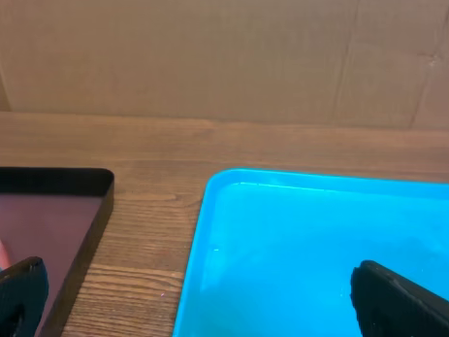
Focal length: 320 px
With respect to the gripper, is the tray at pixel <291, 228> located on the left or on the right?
right
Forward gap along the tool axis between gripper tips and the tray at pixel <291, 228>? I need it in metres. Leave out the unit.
0.209
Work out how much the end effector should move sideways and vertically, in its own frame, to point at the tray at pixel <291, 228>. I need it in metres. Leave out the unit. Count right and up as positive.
0.100, -0.145
